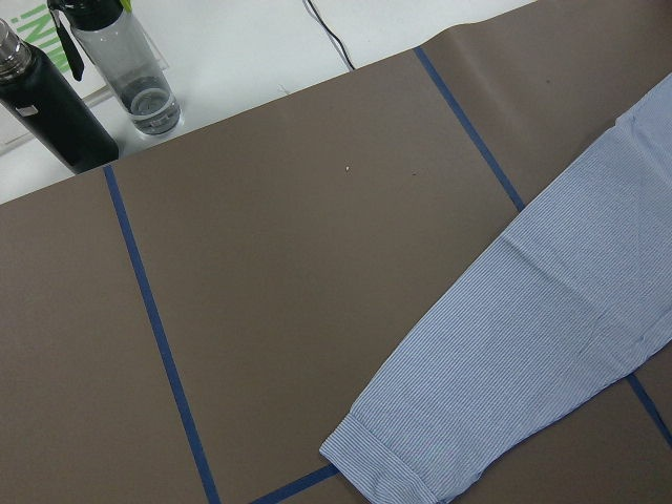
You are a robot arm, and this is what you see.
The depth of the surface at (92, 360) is 0.483 m.
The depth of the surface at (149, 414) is 0.464 m.
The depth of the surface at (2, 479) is 0.446 m.
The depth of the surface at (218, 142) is 0.570 m.
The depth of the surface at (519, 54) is 0.606 m.
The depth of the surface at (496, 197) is 0.537 m.
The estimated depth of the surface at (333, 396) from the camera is 0.467 m.
